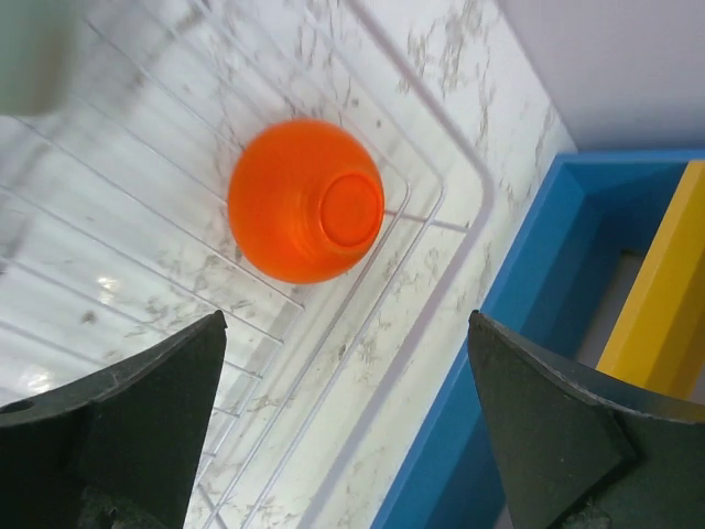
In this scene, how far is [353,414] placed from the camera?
1.278 feet

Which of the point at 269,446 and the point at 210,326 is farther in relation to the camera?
the point at 269,446

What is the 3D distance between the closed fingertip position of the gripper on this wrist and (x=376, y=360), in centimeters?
25.4

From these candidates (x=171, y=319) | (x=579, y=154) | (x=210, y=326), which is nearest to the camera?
(x=210, y=326)

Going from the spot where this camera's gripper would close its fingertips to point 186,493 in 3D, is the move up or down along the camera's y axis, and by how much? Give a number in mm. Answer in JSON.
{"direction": "down", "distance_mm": 41}

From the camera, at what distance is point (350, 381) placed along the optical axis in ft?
1.251

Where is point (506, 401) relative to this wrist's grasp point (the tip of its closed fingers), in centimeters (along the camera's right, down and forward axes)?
(4.3, 1.5, -3.6)

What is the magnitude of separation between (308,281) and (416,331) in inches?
6.59

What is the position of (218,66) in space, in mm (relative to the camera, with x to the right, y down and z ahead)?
(-84, -127, 273)

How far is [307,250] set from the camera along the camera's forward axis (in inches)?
10.02

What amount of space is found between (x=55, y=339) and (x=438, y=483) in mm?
388

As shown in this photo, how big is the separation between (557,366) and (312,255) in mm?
177

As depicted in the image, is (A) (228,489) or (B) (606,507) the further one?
(A) (228,489)

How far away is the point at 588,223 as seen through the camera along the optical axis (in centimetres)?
52.4

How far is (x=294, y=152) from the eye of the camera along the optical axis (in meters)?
0.251

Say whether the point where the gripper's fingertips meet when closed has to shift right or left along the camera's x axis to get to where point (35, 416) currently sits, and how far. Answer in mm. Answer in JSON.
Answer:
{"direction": "left", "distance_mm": 49}

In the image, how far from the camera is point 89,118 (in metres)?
0.240

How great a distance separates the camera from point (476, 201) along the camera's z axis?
42.6cm

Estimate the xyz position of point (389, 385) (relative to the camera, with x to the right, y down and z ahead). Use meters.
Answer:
(0.037, 0.113, 0.408)

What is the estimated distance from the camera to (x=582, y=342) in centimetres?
57.1

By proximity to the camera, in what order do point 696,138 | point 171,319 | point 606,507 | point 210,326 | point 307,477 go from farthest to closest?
1. point 696,138
2. point 307,477
3. point 171,319
4. point 210,326
5. point 606,507

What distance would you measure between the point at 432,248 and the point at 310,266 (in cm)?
17.4

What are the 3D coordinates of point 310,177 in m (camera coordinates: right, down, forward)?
(-0.023, -0.050, 0.244)

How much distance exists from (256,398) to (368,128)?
0.229 m

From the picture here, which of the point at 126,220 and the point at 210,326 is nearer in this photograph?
the point at 210,326

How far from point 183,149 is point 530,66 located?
13.95 inches

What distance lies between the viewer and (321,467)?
38.1 cm
